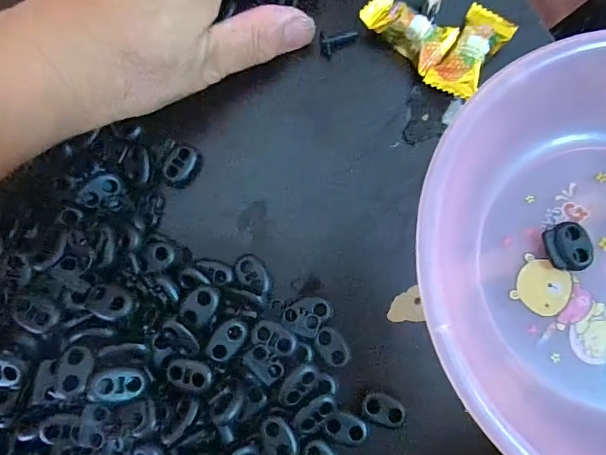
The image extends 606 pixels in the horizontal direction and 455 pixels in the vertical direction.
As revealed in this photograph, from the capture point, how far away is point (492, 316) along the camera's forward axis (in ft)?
0.573

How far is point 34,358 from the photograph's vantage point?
0.165 meters

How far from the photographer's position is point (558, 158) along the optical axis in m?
0.193

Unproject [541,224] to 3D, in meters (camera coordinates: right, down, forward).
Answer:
(0.111, -0.001, 0.188)

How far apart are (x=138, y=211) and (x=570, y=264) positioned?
0.199 metres

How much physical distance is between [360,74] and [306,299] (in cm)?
11.9

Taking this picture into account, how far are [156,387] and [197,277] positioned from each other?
0.159 ft

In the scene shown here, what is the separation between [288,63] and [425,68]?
68mm

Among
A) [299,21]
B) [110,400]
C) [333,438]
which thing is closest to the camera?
[110,400]

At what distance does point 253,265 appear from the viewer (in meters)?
0.192

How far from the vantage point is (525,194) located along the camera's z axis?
0.629 ft

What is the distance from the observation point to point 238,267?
191mm

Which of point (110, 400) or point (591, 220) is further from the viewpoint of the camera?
point (591, 220)

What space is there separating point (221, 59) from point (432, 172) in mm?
109

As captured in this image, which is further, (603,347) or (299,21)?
(299,21)

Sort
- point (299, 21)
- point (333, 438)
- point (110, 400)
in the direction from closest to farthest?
point (110, 400) < point (333, 438) < point (299, 21)

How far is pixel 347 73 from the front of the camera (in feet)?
0.705

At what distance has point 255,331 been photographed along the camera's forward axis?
0.579ft

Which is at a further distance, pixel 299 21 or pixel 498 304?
pixel 299 21

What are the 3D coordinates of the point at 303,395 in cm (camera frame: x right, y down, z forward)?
(0.0, 7.3, 17.4)

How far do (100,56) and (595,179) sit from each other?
227mm

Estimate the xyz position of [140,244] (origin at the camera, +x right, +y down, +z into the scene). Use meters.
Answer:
(-0.073, 0.008, 0.183)

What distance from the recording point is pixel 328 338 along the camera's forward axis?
0.184m
